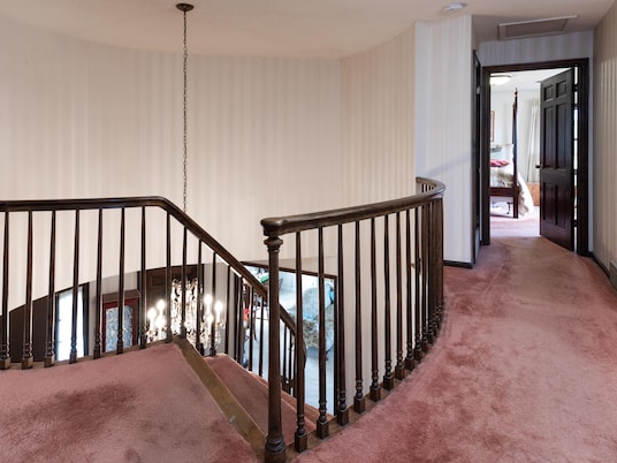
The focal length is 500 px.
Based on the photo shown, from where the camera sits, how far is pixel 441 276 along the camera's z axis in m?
3.20

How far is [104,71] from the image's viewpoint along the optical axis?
5.52 metres

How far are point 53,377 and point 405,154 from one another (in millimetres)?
3842

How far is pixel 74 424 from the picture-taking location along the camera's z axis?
203cm

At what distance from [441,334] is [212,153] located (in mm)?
4221

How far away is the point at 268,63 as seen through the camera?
6360 millimetres

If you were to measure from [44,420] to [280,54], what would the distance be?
5.05 metres

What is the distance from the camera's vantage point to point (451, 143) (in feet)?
15.6

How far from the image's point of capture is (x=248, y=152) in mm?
6442

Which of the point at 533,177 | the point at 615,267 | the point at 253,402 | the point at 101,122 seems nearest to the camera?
the point at 253,402

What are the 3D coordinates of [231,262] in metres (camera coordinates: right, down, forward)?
(-0.51, 0.20, 3.29)

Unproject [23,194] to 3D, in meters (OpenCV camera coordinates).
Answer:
(-2.75, -0.36, 4.73)

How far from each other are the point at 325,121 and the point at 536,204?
266 inches

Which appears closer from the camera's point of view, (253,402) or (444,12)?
(253,402)

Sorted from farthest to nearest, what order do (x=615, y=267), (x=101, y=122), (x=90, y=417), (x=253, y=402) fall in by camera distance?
(x=101, y=122) > (x=615, y=267) > (x=253, y=402) > (x=90, y=417)

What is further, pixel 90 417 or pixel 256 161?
pixel 256 161

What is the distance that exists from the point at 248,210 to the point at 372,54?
245 cm

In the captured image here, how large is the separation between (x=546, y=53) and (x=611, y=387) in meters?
4.21

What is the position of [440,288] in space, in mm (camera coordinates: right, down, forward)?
(828, 358, 3174)

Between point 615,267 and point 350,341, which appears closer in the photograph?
point 615,267

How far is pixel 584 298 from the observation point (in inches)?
146

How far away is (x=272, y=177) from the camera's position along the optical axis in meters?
6.55

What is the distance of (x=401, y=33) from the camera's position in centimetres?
505
